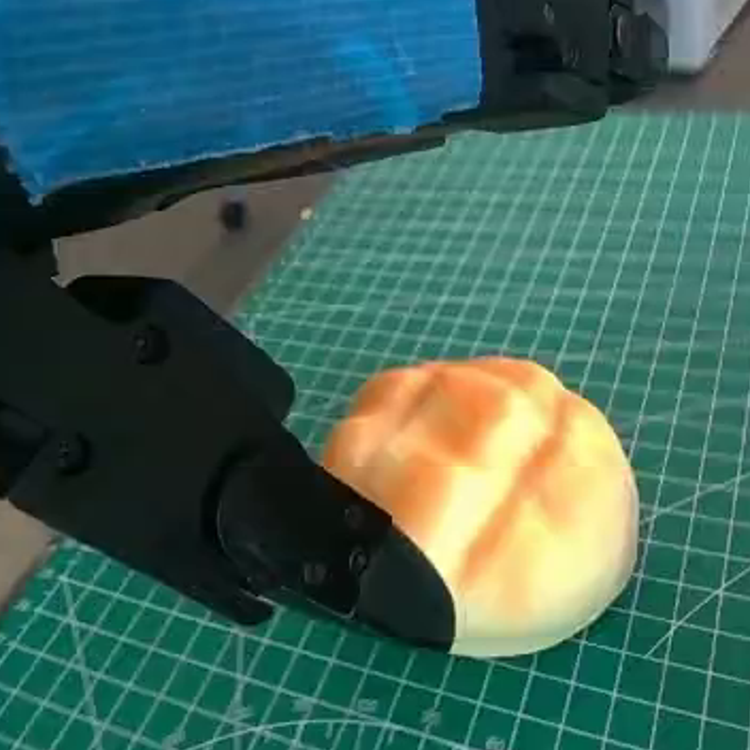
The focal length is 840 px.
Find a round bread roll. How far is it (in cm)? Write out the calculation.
Pixel: (501, 474)
Edges: (413, 366), (589, 623)
Span in pixels = √((589 - 413)² + (623 - 366)²) = 311 px
Actual span ≈ 7.3 cm
Depth = focal length · actual span / span in pixels = 840 · 7.3 / 311 = 19.7 cm
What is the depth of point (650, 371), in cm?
25.9
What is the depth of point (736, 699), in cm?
18.3
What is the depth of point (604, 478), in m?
0.19
